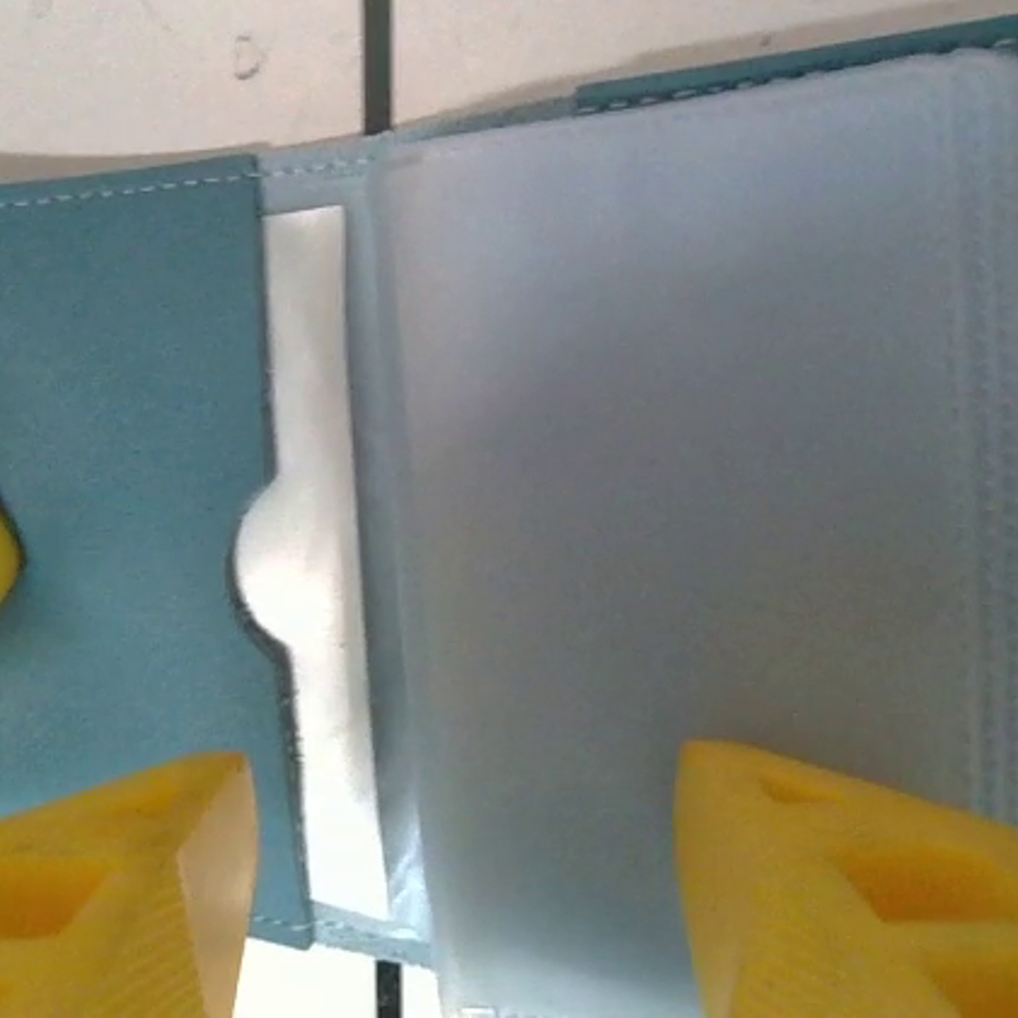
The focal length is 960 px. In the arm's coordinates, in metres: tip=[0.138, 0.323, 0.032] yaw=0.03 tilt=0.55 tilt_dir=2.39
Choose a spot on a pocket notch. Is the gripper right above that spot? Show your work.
Pocket notch: pixel (301, 581)
Spot straight below the gripper: (499, 758)
Error right in the image ≈ -0.031 m
Error up in the image ≈ 0.015 m
Image right, in the arm's axes = (cos(yaw), sin(yaw)) = (cos(0.03), sin(0.03)) = (1.000, 0.030)
Image up, in the arm's axes = (-sin(yaw), cos(yaw)) = (-0.030, 1.000)
Move = error right × image right + error up × image up = -0.031 × (1.000, 0.030) + 0.015 × (-0.030, 1.000) = (-0.031, 0.014) m
New position = tip + move = (0.138, 0.323) + (-0.031, 0.014) = (0.107, 0.337) m
Distance to move = √((-0.031)² + 0.014²) = 0.034 m
Lined up (within 0.02 m)? 0.034 ≥ 0.02, so no
